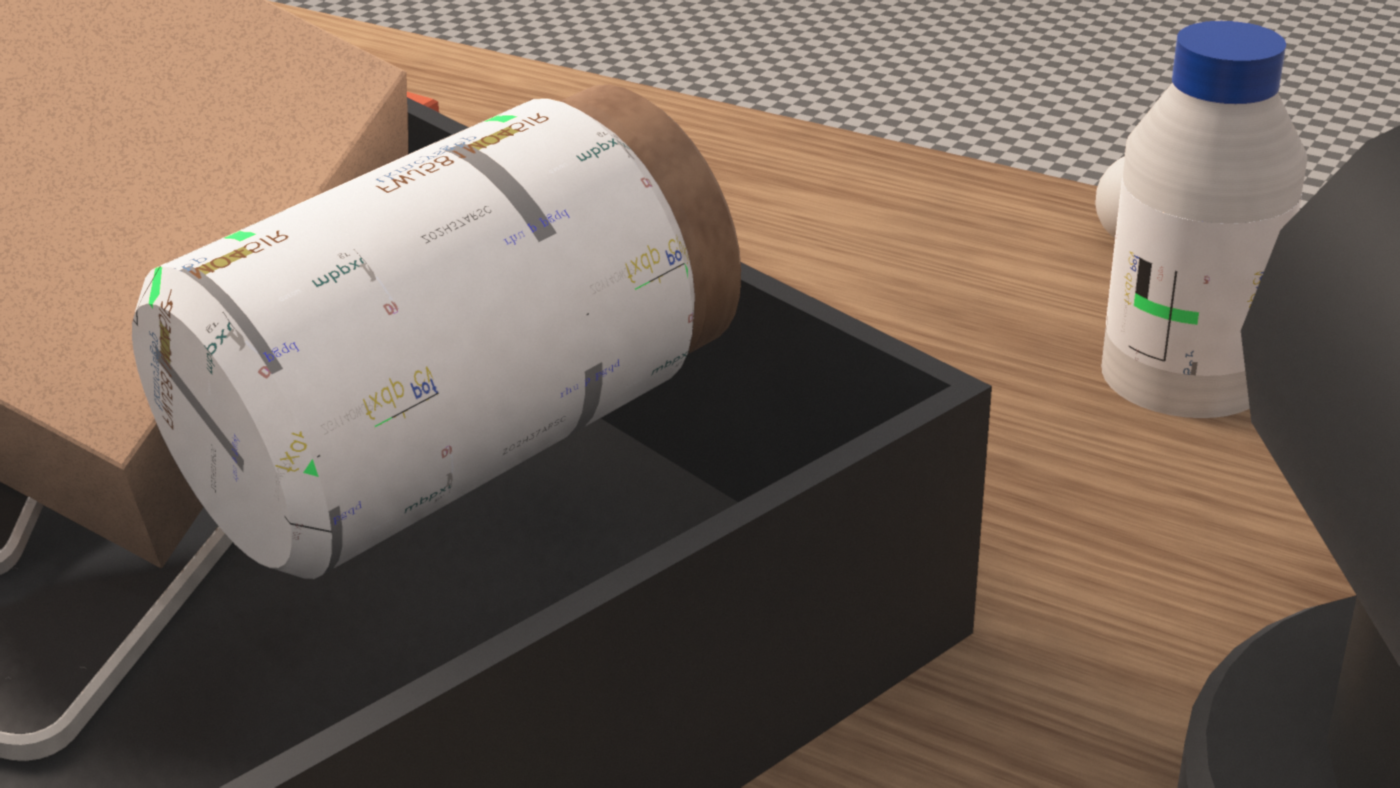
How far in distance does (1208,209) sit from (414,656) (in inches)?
9.96

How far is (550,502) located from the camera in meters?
0.541

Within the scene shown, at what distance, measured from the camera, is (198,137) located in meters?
0.478

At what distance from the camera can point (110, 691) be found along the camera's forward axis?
1.550ft

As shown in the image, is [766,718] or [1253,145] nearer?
[766,718]

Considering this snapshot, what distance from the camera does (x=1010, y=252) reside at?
2.198 ft

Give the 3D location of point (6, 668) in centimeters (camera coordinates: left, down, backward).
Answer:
(17.0, 6.7, -47.1)

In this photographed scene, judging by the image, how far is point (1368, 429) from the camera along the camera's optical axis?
34.4 centimetres

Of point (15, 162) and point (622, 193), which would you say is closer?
point (622, 193)

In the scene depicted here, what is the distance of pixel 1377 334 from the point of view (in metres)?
0.347

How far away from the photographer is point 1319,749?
1.328 ft

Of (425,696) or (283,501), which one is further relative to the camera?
(283,501)

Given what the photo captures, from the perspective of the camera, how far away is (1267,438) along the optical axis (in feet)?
1.312

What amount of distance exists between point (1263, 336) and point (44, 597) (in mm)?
309

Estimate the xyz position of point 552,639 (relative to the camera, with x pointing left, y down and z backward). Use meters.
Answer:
(0.029, 0.049, -0.380)

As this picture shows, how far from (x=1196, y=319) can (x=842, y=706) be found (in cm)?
17.6

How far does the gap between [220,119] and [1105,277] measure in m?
0.312

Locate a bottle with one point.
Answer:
(1200, 222)
